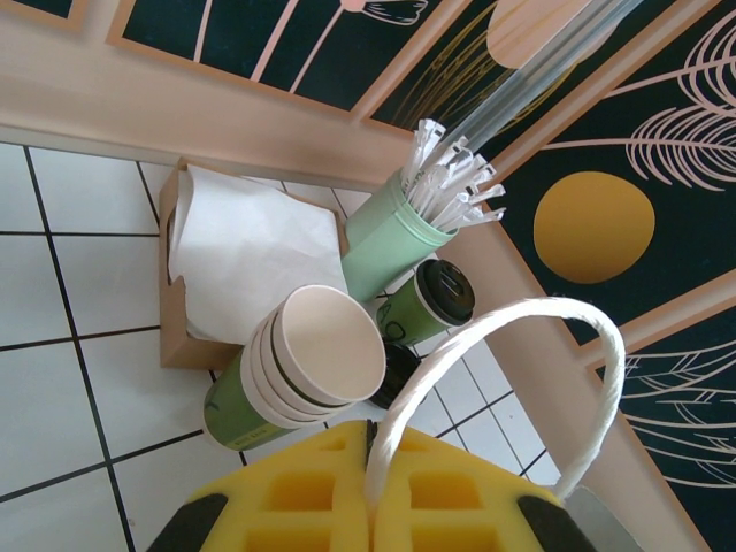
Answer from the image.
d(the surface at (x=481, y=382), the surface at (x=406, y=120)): 42.8 centimeters
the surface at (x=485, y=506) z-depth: 6.2 centimeters
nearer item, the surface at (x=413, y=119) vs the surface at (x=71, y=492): the surface at (x=71, y=492)
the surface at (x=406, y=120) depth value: 72.6 centimeters
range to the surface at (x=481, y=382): 69.6 centimeters
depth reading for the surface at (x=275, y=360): 29.0 centimeters
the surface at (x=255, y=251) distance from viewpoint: 47.5 centimeters
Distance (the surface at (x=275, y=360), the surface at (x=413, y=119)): 55.5 centimeters
